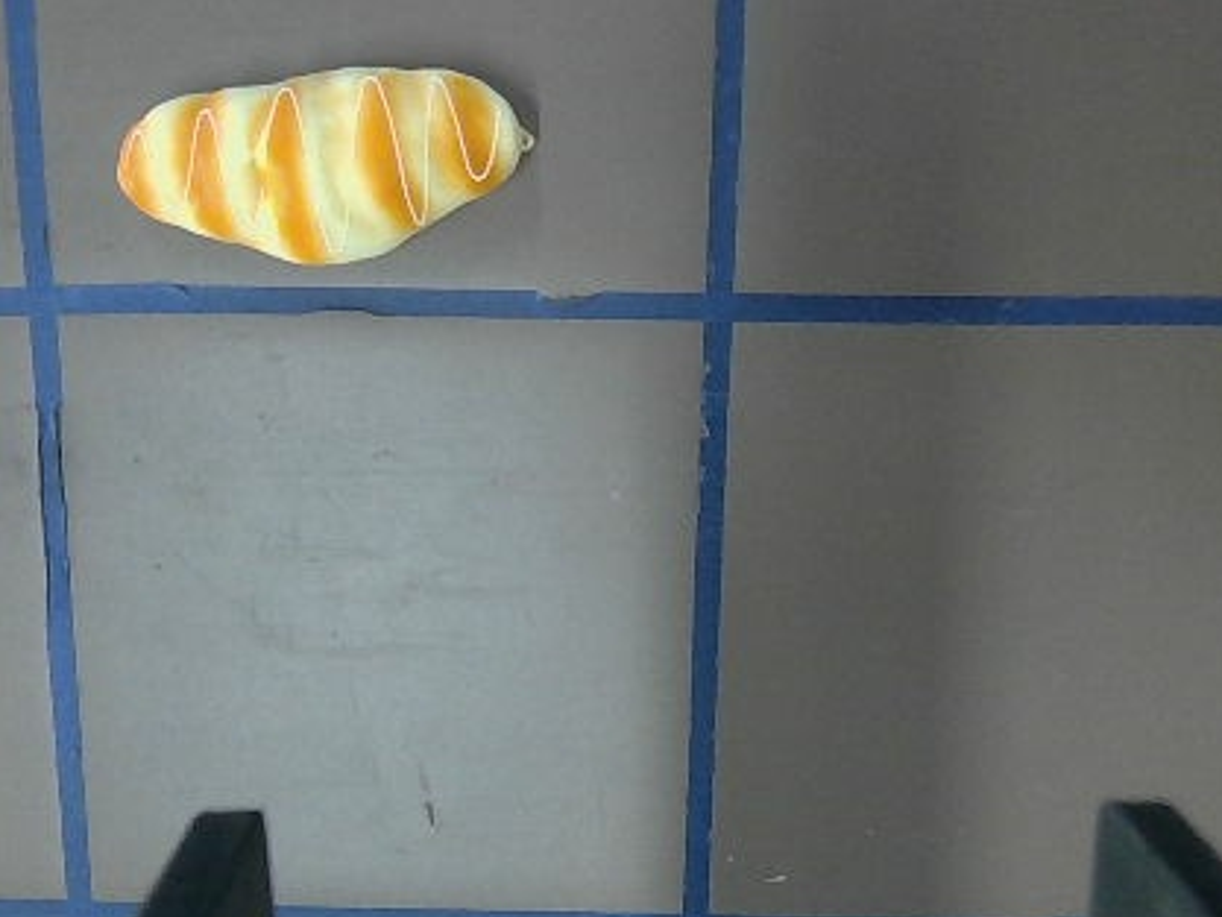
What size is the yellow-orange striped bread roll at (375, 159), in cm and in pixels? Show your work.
Real size ≈ 13.3 cm
Endpoints: (133, 200), (526, 135)
Size in pixels = sqrt((526 - 133)^2 + (200 - 135)^2) = 398 px
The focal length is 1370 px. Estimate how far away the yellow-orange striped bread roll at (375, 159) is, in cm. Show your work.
Distance from the camera = focal length * real size / size in pixels = 1370 * 13.3 / 398 = 45.8 cm
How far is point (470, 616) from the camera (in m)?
0.51
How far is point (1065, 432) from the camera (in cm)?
48.8
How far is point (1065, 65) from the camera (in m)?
0.46
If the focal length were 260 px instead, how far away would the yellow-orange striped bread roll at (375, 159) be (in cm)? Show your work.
Distance from the camera = focal length * real size / size in pixels = 260 * 13.3 / 398 = 8.7 cm
